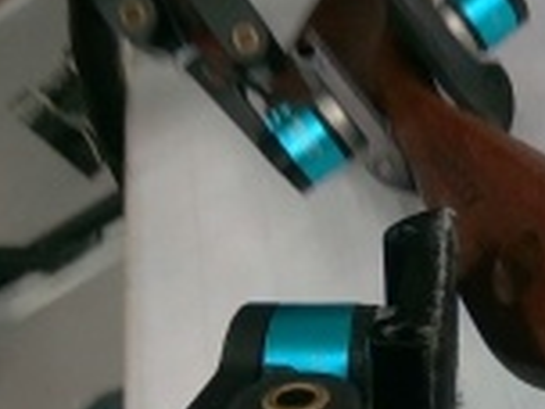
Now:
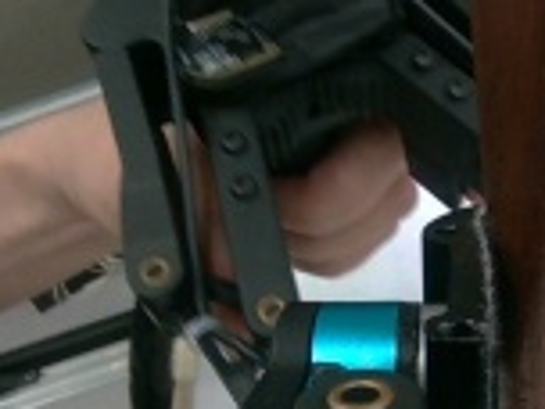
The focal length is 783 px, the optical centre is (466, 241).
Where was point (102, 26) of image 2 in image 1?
moved
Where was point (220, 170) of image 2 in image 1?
moved
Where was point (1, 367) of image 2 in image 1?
[65, 235]
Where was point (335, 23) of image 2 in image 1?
out of view
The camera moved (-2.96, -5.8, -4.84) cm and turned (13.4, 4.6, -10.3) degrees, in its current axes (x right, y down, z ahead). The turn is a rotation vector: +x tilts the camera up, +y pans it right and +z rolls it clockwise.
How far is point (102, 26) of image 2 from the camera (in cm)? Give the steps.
Match in image 1: it moved, so can't triangulate
Depth by eye ≈ 15.8 cm
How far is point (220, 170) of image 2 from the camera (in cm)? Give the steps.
Match in image 1: it moved, so can't triangulate
Depth by eye ≈ 15.1 cm
